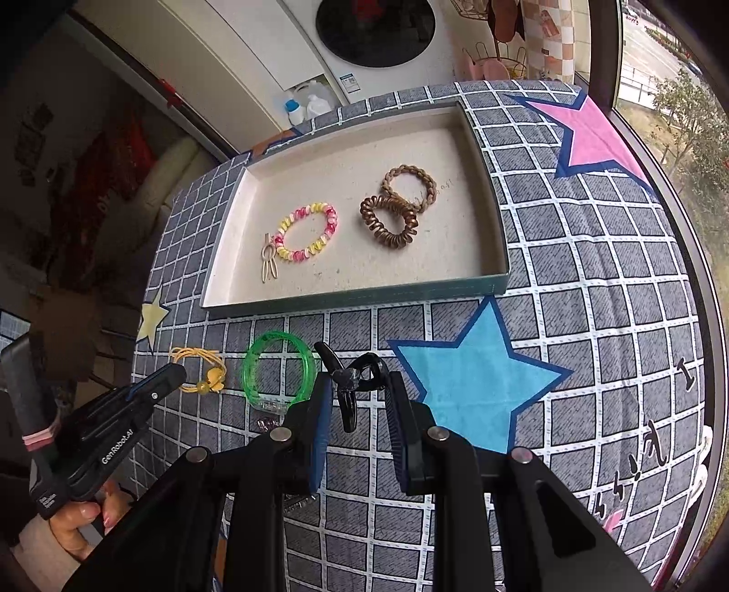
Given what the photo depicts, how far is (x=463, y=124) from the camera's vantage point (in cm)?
23.2

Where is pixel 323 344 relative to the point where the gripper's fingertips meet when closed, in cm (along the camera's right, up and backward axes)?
(-1.9, 1.9, -1.6)

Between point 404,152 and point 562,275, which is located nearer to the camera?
point 562,275

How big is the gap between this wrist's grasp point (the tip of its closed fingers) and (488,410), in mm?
103

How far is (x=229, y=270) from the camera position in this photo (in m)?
0.30

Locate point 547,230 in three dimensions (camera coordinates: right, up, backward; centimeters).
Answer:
(15.6, 6.6, -18.4)

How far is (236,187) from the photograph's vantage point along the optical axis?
317 mm

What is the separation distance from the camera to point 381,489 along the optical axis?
179 mm

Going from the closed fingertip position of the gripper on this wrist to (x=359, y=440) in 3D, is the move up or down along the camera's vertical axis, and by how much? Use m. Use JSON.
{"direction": "down", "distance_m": 0.062}

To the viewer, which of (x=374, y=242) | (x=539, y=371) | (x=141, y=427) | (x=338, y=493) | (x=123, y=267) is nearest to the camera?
(x=141, y=427)

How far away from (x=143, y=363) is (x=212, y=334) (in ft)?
0.66

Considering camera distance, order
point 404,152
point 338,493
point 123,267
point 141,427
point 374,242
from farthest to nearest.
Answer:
point 123,267, point 404,152, point 374,242, point 338,493, point 141,427

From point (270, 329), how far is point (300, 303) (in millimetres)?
52

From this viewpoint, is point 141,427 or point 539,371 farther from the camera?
point 539,371

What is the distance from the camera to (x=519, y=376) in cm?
16.7

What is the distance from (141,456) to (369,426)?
0.40m

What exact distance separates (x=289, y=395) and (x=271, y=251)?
0.15 meters

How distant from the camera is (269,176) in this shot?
34.3cm

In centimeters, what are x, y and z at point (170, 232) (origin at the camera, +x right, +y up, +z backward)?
(-35.6, 15.0, -43.5)

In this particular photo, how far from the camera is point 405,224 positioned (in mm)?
231

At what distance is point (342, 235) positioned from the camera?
256mm

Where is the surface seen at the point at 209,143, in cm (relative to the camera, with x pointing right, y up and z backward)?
(-68.5, 78.3, -100.3)

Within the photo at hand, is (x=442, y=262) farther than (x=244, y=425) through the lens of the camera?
No

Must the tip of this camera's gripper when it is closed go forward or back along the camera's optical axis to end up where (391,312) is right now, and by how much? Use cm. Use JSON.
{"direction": "forward", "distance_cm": 9.0}

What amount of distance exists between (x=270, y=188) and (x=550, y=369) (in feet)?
1.19

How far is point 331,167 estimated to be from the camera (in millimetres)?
296

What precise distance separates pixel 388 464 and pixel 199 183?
1.822 ft
